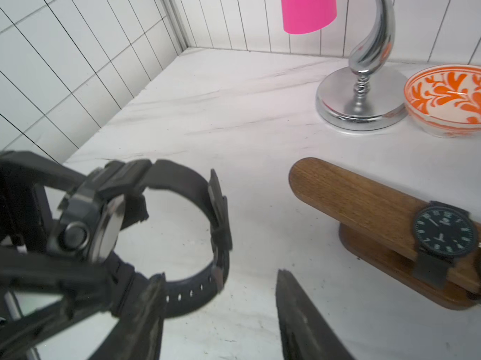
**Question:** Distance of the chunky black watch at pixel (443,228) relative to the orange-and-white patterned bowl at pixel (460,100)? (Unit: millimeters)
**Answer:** 264 millimeters

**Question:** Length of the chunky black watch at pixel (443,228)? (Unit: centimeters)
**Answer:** 6.8 centimeters

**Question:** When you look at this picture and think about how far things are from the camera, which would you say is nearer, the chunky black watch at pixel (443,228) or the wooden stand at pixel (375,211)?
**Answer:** the chunky black watch

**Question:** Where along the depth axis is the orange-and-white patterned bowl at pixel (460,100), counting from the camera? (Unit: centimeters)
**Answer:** 35.7 centimeters

